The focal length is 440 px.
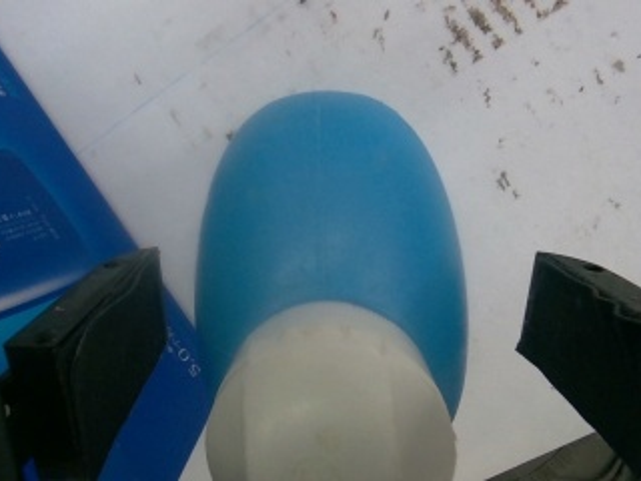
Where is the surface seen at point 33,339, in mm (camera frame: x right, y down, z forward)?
(-41, 14, 60)

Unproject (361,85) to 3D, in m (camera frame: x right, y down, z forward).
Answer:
(0.021, -0.079, 0.224)

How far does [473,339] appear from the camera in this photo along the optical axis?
9.97 inches

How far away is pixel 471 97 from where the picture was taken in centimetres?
22.4

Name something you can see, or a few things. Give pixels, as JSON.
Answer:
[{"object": "white cap", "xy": [329, 399]}]

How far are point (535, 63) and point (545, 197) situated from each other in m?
0.068

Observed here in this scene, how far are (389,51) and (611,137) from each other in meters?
0.121

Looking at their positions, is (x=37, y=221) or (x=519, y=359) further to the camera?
(x=519, y=359)

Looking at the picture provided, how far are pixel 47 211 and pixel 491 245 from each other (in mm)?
222

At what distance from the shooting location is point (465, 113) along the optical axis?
8.88 inches

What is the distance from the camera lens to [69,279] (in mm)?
179

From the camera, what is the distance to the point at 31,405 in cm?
6.0

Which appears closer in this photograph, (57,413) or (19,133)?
(57,413)

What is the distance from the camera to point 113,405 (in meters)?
0.074

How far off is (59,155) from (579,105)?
0.875ft

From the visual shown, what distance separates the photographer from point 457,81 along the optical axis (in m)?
0.222

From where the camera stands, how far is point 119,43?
0.221m

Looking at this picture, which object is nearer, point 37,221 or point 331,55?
point 37,221
